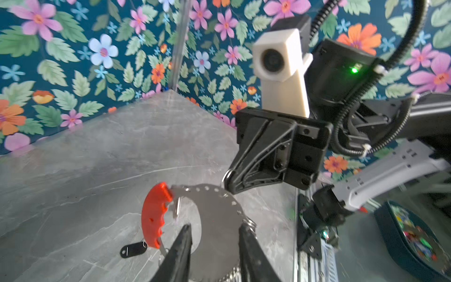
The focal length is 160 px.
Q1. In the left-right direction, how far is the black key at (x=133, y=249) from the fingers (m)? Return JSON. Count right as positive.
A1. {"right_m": -0.167}

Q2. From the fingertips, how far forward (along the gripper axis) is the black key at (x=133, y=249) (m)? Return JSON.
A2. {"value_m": 0.138}

